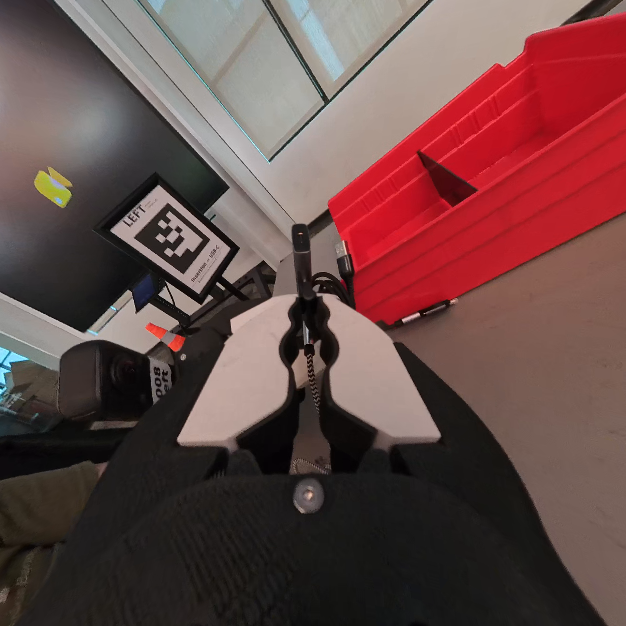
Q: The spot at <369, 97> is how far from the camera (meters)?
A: Depth: 2.181 meters.
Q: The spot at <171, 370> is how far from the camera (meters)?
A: Depth: 0.222 meters.
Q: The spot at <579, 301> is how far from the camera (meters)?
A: Depth: 0.201 meters.
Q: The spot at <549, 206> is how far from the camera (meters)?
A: Depth: 0.204 meters.
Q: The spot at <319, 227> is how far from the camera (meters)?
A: Depth: 2.763 meters.
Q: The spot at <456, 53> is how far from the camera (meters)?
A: Depth: 2.003 meters.
